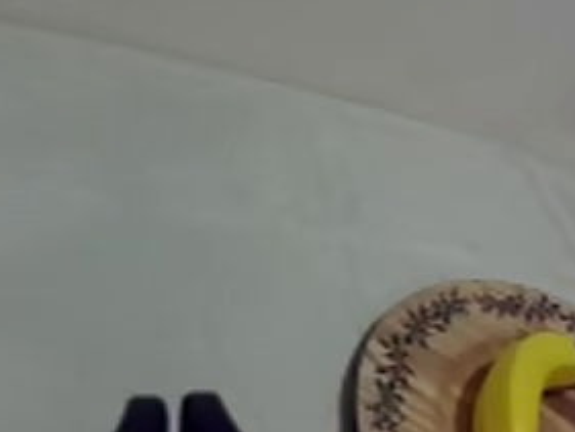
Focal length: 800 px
Camera-to-surface at column 43, row 242 range (millimetres)? Roughly is fine. About 424mm.
Camera-to-surface at column 156, row 271 range (millimetres)? Roughly is fine. About 441mm.
Camera-to-surface at column 377, row 97 range (millimetres)? Roughly is fine. About 736mm.
Camera-to-surface at column 78, row 228 range (millimetres)? Roughly is fine. About 446mm.
Camera-to-surface at column 567, row 193 range (millimetres)? Roughly is fine. About 749mm.
